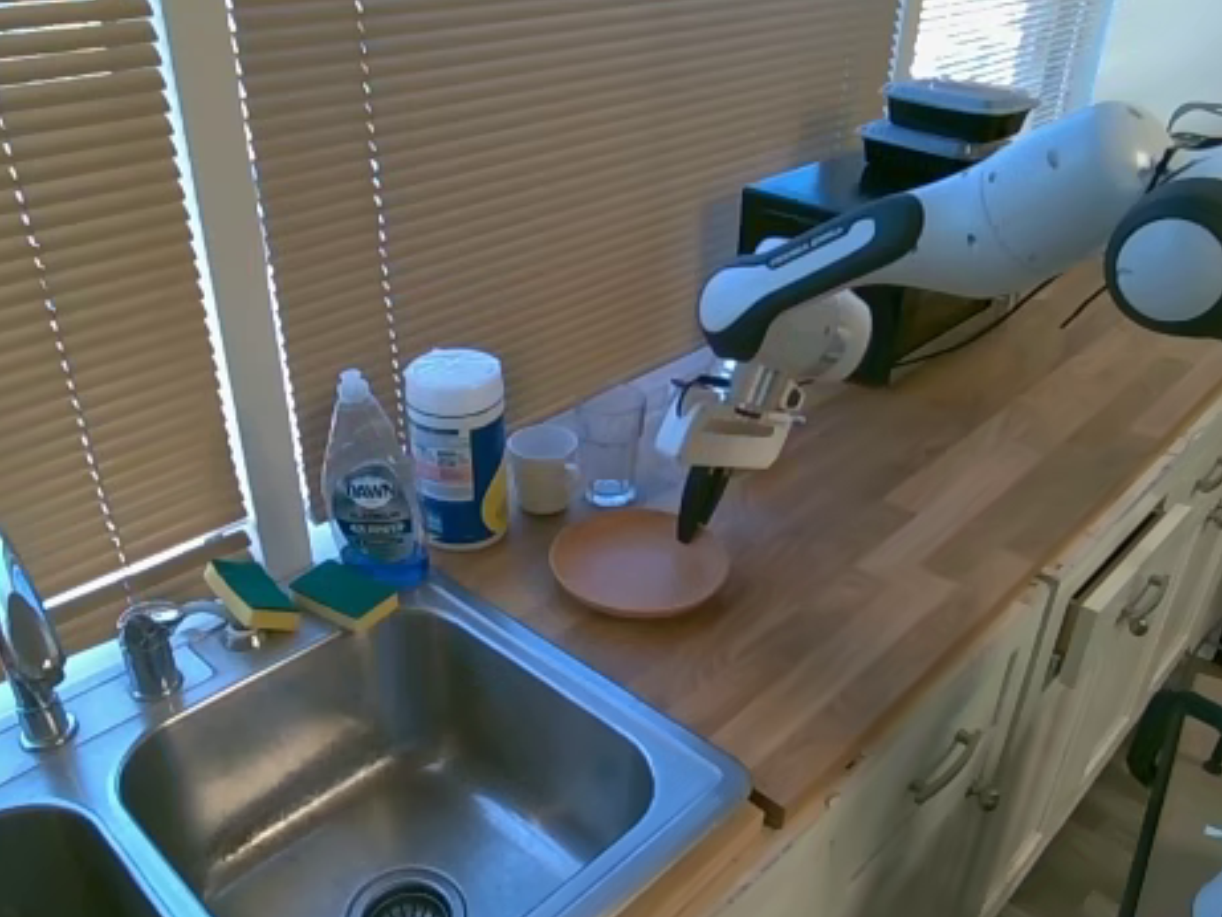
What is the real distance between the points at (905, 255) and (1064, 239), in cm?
11.9
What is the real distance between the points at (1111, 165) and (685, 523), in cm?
58.2
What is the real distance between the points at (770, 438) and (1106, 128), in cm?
52.6
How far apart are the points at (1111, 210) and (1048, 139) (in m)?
0.072
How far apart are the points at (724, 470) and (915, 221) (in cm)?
40.2
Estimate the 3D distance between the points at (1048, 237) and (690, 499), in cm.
49.3
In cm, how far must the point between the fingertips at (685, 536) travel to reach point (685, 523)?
2.1
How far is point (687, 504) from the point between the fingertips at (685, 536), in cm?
4.2
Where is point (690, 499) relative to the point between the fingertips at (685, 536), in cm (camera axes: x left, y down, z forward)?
-0.3, -4.3, -2.4
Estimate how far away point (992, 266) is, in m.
0.849
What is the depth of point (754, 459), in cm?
121.6
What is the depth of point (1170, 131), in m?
0.762
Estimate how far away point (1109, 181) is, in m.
0.760
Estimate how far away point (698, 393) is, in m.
1.115
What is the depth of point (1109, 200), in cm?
76.7
